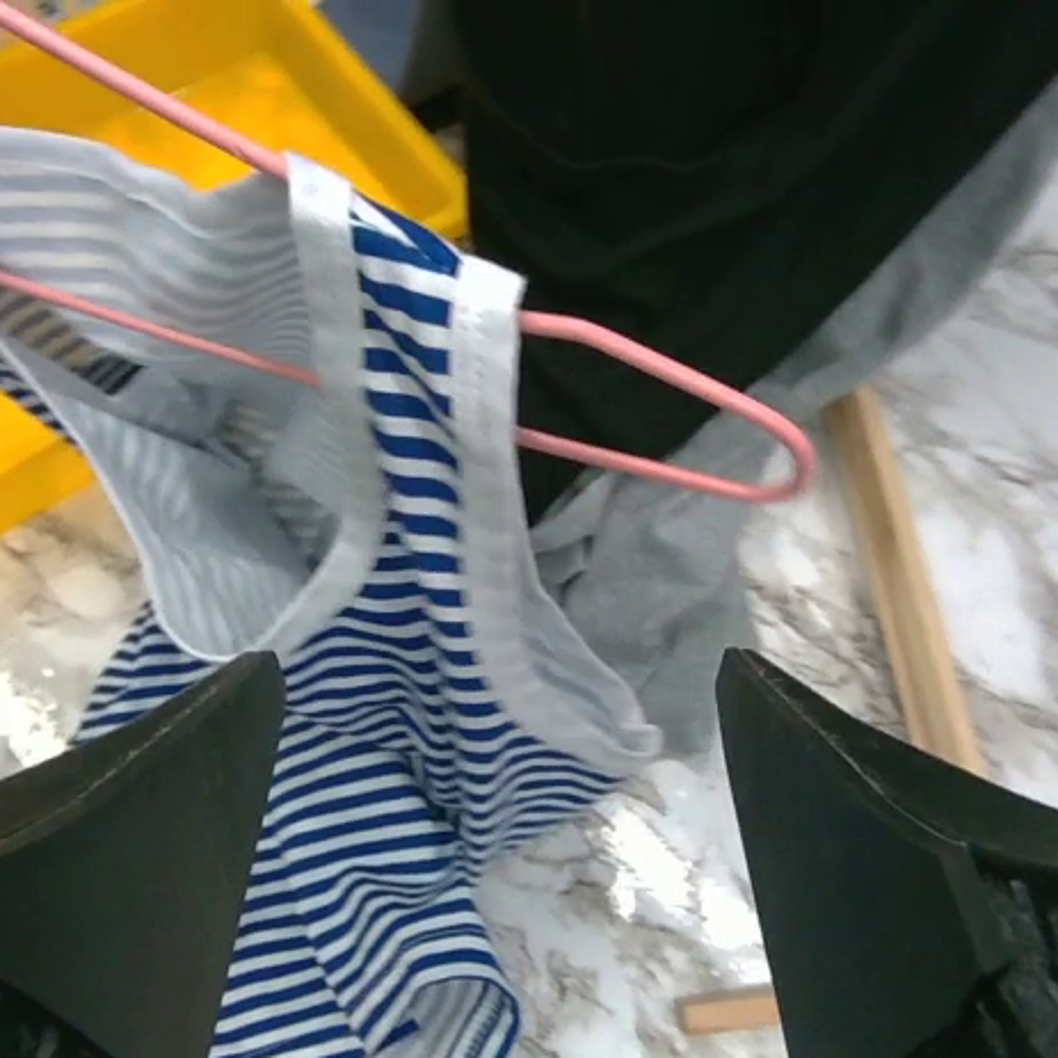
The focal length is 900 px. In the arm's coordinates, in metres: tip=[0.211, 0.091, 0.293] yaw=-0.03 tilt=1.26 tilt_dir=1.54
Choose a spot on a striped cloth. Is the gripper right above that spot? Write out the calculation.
Striped cloth: at (348, 958)
Going straight down, the gripper lands at: (509, 832)
Gap right in the picture ≈ -0.057 m
Gap up in the picture ≈ -0.051 m
Picture right, in the arm's axes = (cos(yaw), sin(yaw)) = (cos(-0.03), sin(-0.03)) = (1.000, -0.030)
Picture up, in the arm's axes = (-sin(yaw), cos(yaw)) = (0.030, 1.000)
Move = gap right × picture right + gap up × picture up = -0.057 × (1.000, -0.030) + (-0.051) × (0.030, 1.000) = (-0.059, -0.049) m
Target = tip + move = (0.211, 0.091) + (-0.059, -0.049) = (0.152, 0.042) m
Length of the move = √((-0.059)² + (-0.049)²) = 0.077 m
Lined up (within 0.02 m)? 0.077 ≥ 0.02, so no
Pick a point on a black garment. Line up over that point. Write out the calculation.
Black garment: at (698, 170)
Going straight down, the gripper lands at: (509, 832)
Gap right in the picture ≈ 0.072 m
Gap up in the picture ≈ 0.226 m
Picture right, in the arm's axes = (cos(yaw), sin(yaw)) = (cos(-0.03), sin(-0.03)) = (1.000, -0.030)
Picture up, in the arm's axes = (-sin(yaw), cos(yaw)) = (0.030, 1.000)
Move = gap right × picture right + gap up × picture up = 0.072 × (1.000, -0.030) + 0.226 × (0.030, 1.000) = (0.079, 0.224) m
Target = tip + move = (0.211, 0.091) + (0.079, 0.224) = (0.290, 0.315) m
Length of the move = √(0.079² + 0.224²) = 0.238 m
Already lined up (within 0.02 m)? 0.238 ≥ 0.02, so no
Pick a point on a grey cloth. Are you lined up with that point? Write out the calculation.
Grey cloth: at (636, 554)
Going straight down, the gripper lands at: (509, 832)
Gap right in the picture ≈ 0.059 m
Gap up in the picture ≈ 0.123 m
Picture right, in the arm's axes = (cos(yaw), sin(yaw)) = (cos(-0.03), sin(-0.03)) = (1.000, -0.030)
Picture up, in the arm's axes = (-sin(yaw), cos(yaw)) = (0.030, 1.000)
Move = gap right × picture right + gap up × picture up = 0.059 × (1.000, -0.030) + 0.123 × (0.030, 1.000) = (0.063, 0.121) m
Target = tip + move = (0.211, 0.091) + (0.063, 0.121) = (0.274, 0.212) m
Length of the move = √(0.063² + 0.121²) = 0.136 m
Lined up (within 0.02 m)? 0.136 ≥ 0.02, so no
